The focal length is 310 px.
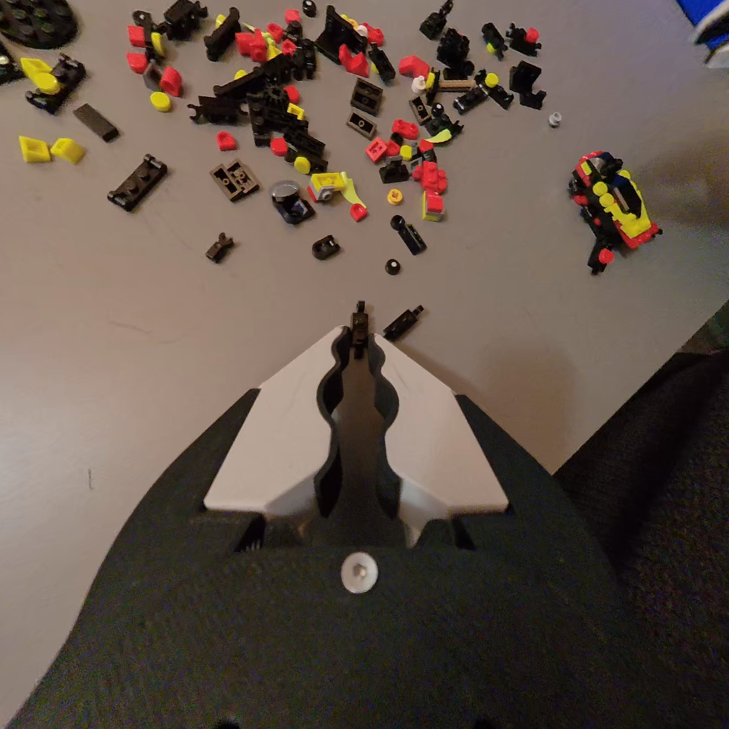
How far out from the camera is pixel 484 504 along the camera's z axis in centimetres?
6.5

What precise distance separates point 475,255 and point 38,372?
214 mm

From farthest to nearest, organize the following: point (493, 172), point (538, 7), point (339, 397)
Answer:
point (538, 7), point (493, 172), point (339, 397)

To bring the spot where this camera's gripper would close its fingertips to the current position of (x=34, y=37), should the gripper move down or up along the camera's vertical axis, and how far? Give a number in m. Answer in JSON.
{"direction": "up", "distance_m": 0.131}

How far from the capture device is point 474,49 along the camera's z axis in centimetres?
20.5

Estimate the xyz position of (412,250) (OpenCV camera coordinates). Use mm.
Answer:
(27, -63, 169)

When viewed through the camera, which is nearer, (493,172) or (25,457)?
(25,457)

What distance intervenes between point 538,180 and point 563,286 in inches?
2.87

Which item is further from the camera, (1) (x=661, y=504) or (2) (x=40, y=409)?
(1) (x=661, y=504)

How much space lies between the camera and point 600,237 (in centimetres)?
20.2

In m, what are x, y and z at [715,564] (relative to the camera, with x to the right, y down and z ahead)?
(0.139, 0.079, 0.121)

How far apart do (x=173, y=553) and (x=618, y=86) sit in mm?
384

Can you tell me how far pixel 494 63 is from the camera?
0.681 feet

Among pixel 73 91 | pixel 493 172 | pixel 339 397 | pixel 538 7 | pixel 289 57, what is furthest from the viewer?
pixel 538 7

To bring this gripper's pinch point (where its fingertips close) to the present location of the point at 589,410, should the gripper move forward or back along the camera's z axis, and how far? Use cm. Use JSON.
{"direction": "forward", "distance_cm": 3.0}

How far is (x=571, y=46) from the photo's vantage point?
9.04 inches

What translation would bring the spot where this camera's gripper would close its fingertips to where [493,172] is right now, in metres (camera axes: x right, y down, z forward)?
(0.081, -0.107, 0.041)

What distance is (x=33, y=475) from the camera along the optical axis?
115 millimetres

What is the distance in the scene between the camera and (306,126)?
0.526 feet

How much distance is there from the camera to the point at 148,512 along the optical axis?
0.063 meters

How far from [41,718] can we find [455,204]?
22.3 cm

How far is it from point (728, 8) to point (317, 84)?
0.173 metres

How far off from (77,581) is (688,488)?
259mm

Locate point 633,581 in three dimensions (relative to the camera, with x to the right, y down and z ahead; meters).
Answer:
(0.116, 0.094, 0.132)

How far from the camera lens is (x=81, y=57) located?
143 mm

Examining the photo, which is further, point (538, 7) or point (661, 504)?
point (538, 7)

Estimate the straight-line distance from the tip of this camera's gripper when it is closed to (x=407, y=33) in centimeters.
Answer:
20.1
